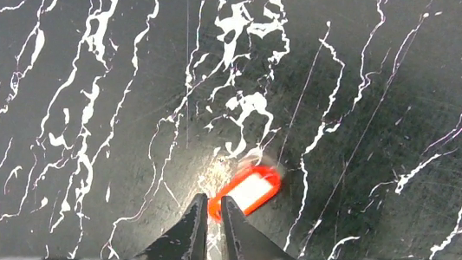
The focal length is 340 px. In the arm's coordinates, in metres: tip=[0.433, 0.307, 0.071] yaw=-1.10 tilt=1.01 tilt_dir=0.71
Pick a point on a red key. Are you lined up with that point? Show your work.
Red key: pixel (246, 192)
Where the gripper would land if lowered vertically: (213, 203)
Offset right in the image ≈ 0.001 m
Offset up in the image ≈ 0.004 m
Image right, in the arm's axes = (cos(yaw), sin(yaw)) = (cos(-1.10), sin(-1.10)) = (0.454, -0.891)
Image up, in the arm's axes = (-sin(yaw), cos(yaw)) = (0.891, 0.454)
Move = offset right * image right + offset up * image up = 0.001 * (0.454, -0.891) + 0.004 * (0.891, 0.454) = (0.004, 0.001) m
New position = tip + move = (0.433, 0.307) + (0.004, 0.001) = (0.437, 0.308) m
Distance to move = sqrt(0.004^2 + 0.001^2) = 0.004 m
Lined up (within 0.02 m)? 0.004 < 0.02, so yes
